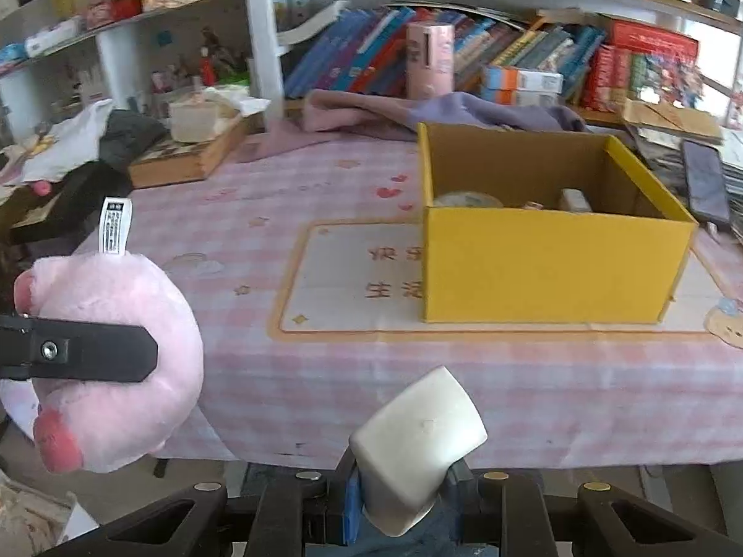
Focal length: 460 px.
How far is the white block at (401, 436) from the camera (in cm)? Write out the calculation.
Actual span ≈ 2.6 cm
Edges: (378, 410), (442, 483)
Span in pixels = √((442 - 378)² + (483 - 410)²) = 97 px
Depth = focal length · actual span / span in pixels = 460 · 2.6 / 97 = 12.3 cm
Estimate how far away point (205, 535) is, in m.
0.070
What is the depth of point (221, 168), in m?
0.696
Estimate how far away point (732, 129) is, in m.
0.663
